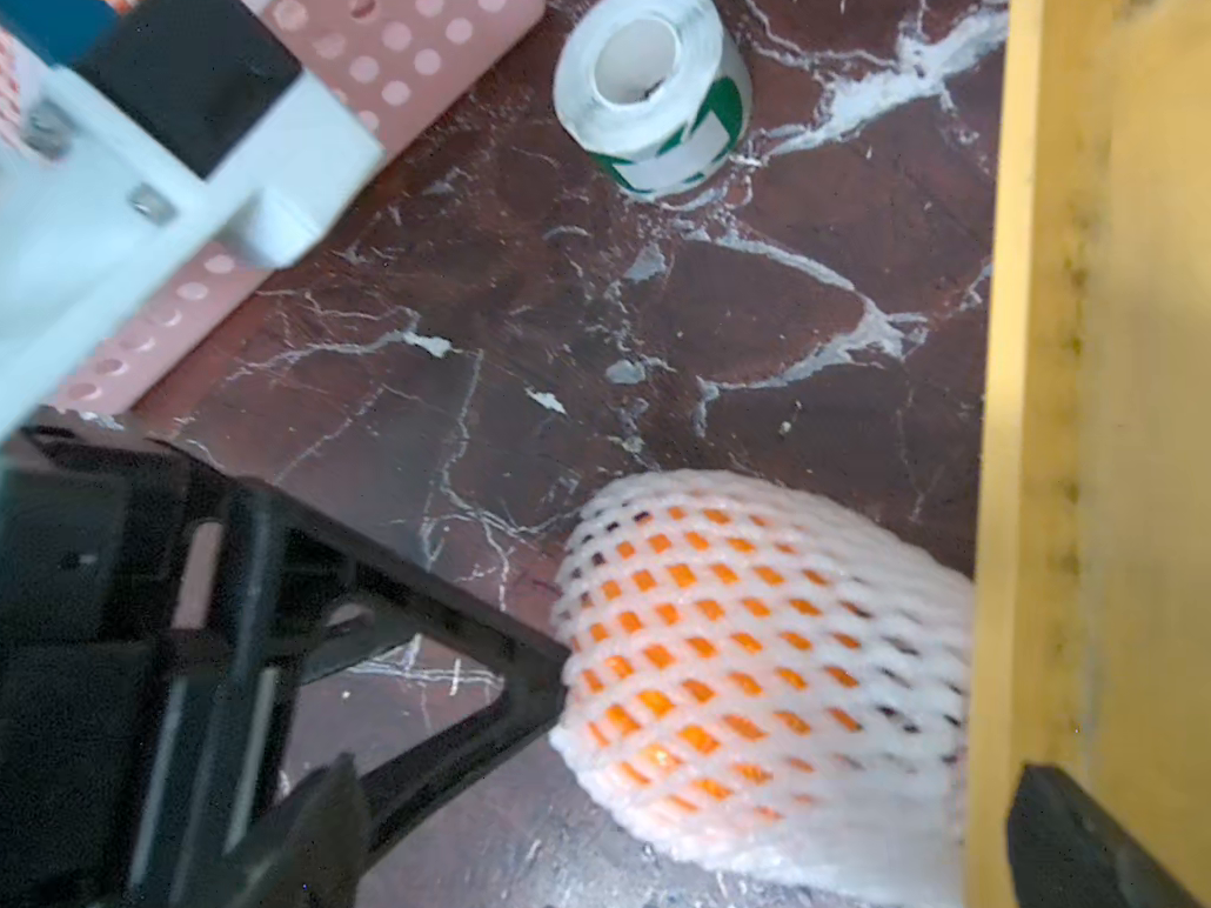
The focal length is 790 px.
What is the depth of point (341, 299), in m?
0.292
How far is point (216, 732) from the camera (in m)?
0.106
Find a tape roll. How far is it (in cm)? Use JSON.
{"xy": [654, 84], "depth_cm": 22.9}
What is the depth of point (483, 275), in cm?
26.7
